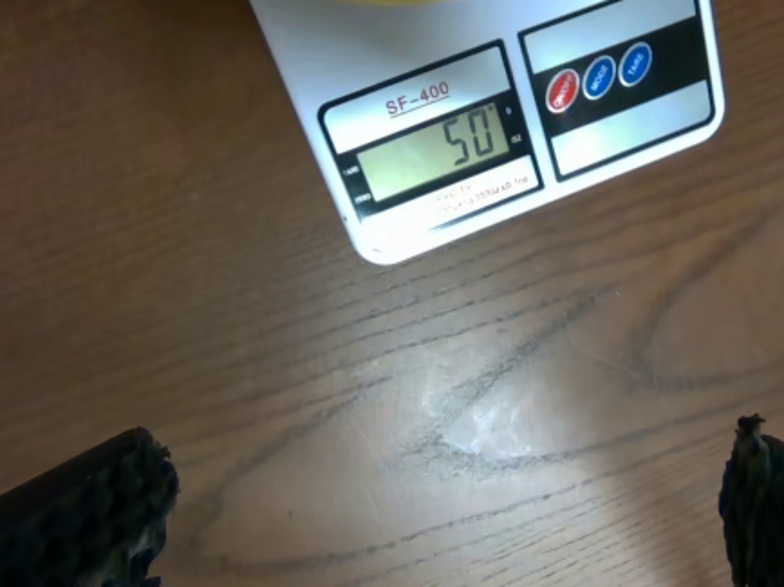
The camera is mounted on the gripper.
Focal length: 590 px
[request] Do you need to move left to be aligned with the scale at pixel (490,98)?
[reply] nope
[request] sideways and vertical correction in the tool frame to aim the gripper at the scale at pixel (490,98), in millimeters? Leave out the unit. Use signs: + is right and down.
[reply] 14, -34
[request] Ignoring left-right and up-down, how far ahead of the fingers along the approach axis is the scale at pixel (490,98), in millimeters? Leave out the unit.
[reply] 138
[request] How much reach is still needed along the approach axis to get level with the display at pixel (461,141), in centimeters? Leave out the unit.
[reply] 13.4
